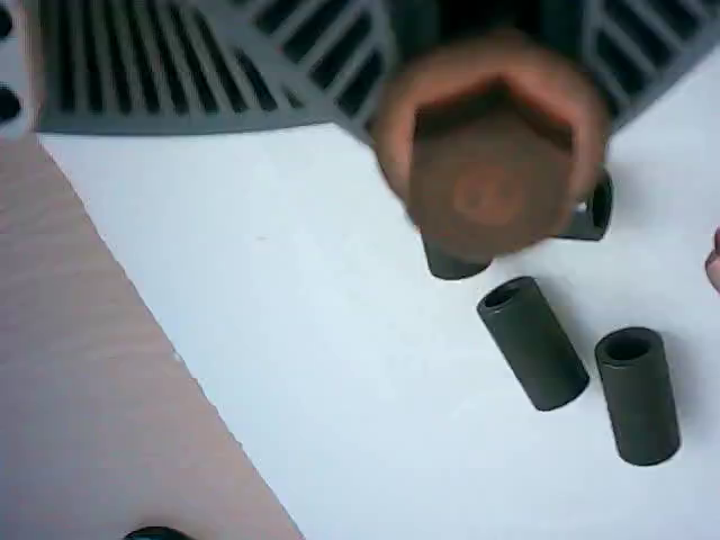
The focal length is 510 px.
### Checking: how far is the spot at x=276, y=482 from my camera right now in mm? A rough figure will do.
The depth is 200 mm.

### Checking: how far is the spot at x=9, y=509 from my camera right now in mm? A rough figure will do.
The depth is 169 mm.

### Checking: how far is the spot at x=291, y=465 from my camera right now in mm? A rough figure will do.
The depth is 205 mm.

### Length of the straight line joining the spot at x=276, y=482 and the spot at x=9, y=509 in mm? A rough figure will do.
Somewhere around 90 mm.

